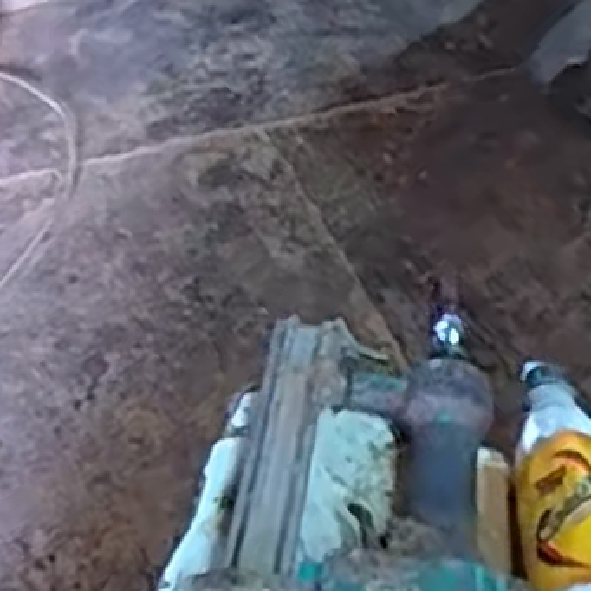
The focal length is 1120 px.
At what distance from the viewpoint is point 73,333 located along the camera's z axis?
1.708 metres

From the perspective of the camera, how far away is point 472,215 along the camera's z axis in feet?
6.649

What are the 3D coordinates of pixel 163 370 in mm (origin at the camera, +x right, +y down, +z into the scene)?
(-197, 111, 1684)

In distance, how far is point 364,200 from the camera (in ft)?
6.600

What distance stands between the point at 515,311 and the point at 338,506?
4.138ft

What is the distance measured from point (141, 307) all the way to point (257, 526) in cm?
113.6

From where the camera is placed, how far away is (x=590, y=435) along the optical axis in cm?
68.6

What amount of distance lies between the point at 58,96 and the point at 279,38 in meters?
0.484

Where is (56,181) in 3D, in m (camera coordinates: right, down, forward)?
(-0.412, -0.196, 1.898)

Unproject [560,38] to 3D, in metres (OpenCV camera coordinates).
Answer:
(0.552, -0.534, 2.336)

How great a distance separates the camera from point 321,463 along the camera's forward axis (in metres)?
0.711

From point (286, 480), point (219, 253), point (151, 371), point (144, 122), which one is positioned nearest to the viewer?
point (286, 480)

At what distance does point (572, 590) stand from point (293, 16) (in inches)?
72.19

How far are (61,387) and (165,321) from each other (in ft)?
0.641

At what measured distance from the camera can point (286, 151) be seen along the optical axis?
2.076 m

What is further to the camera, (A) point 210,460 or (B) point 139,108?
(B) point 139,108

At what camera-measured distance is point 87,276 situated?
178.7 centimetres

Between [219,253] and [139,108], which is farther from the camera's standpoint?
[139,108]

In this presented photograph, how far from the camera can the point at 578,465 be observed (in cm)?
66.8

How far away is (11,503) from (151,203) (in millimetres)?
605

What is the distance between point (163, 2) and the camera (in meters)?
2.249

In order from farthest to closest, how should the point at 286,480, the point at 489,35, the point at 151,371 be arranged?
the point at 489,35 > the point at 151,371 > the point at 286,480

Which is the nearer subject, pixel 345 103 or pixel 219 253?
pixel 219 253
